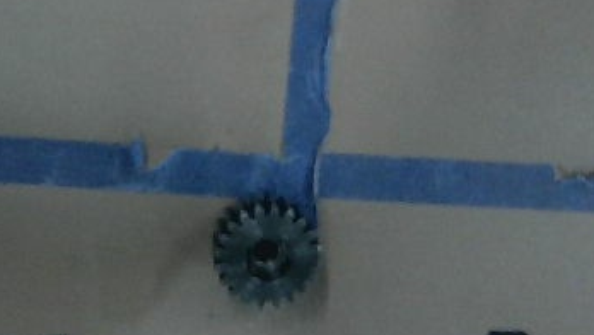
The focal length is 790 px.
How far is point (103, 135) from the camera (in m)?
0.166
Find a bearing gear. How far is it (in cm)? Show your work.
Pixel: (267, 245)
Edges: (214, 252), (318, 252)
Span in pixels = 318 - 214 = 104 px
True span: about 2.2 cm
Distance = focal length * true span / span in pixels = 790 * 2.2 / 104 = 16.7 cm
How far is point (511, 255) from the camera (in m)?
0.175
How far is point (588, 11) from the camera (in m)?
0.168
